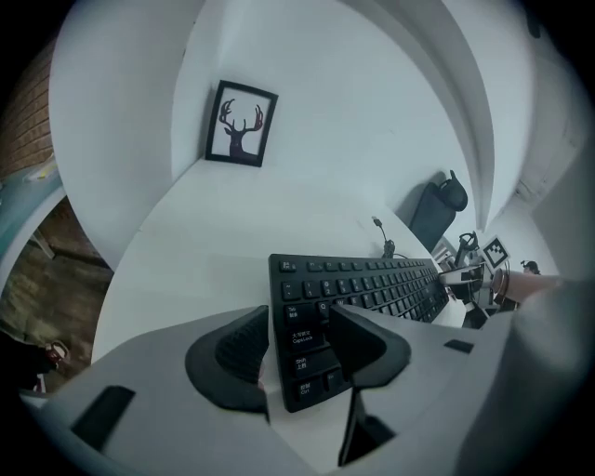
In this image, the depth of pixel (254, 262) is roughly 15.4 cm.
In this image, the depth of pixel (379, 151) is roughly 43.7 cm.
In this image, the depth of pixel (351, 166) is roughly 46.8 cm.
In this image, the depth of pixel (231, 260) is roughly 14.4 cm.
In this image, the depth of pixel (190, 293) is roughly 10.3 cm.
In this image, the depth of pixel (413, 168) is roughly 52.0 cm.
